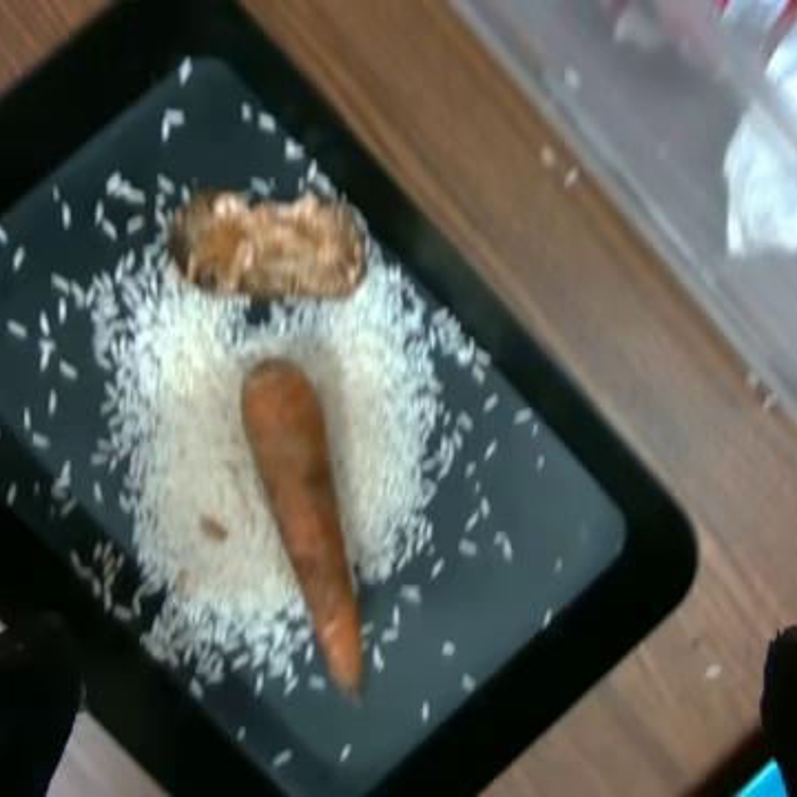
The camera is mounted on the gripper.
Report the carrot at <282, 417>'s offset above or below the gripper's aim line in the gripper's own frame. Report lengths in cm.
3.6 down
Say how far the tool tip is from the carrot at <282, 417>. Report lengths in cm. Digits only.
15.0
